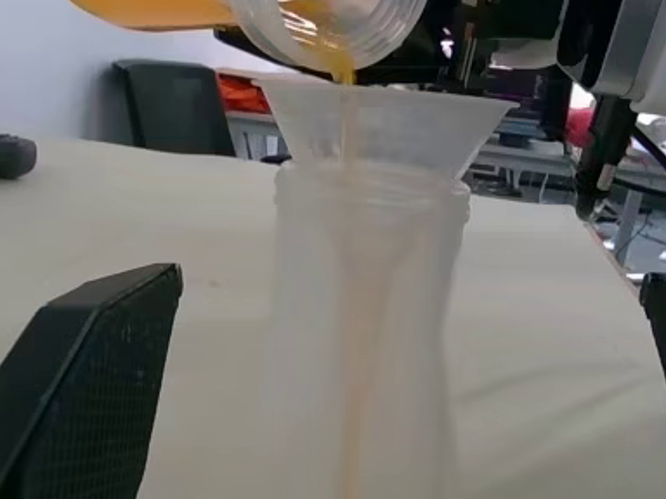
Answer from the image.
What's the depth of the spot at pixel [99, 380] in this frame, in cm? Approximately 7.1 cm.
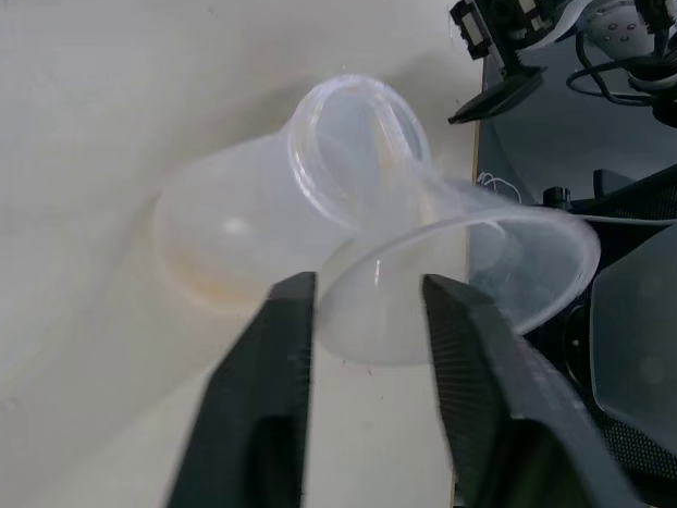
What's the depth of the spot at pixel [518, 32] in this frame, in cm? Approximately 27.5 cm.
